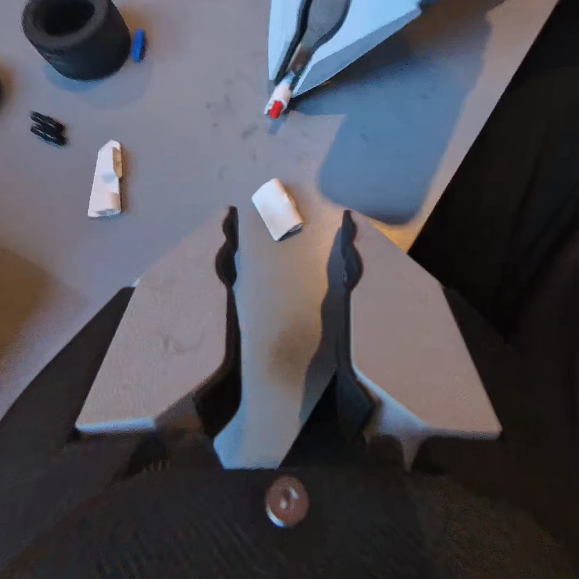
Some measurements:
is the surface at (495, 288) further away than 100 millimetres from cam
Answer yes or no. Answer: Yes
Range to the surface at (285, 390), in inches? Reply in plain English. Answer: The surface at (285, 390) has a depth from the camera of 5.9 inches.
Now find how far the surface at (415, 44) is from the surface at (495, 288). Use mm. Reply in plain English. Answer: The distance of the surface at (495, 288) from the surface at (415, 44) is about 163 millimetres.
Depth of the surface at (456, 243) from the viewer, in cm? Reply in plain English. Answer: Along the camera's viewing axis, the surface at (456, 243) is 25.2 centimetres out.
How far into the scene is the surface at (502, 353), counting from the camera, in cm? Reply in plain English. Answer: The surface at (502, 353) has a depth from the camera of 7.7 centimetres.
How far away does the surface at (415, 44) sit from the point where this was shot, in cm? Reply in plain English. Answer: Relative to the camera, the surface at (415, 44) sits at a depth of 17.0 centimetres.
